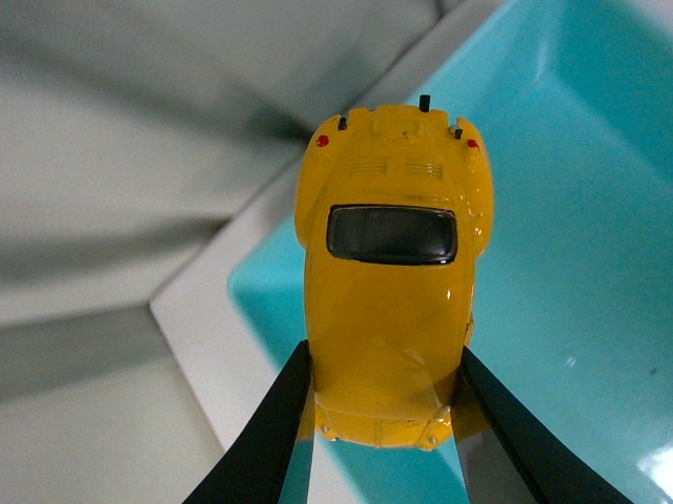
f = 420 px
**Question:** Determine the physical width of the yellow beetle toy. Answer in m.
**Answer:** 0.036 meters

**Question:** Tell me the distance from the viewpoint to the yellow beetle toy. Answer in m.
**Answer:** 0.086 meters

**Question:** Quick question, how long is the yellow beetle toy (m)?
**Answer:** 0.079 meters

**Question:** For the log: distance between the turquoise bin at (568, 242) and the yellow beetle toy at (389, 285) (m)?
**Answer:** 0.224 meters

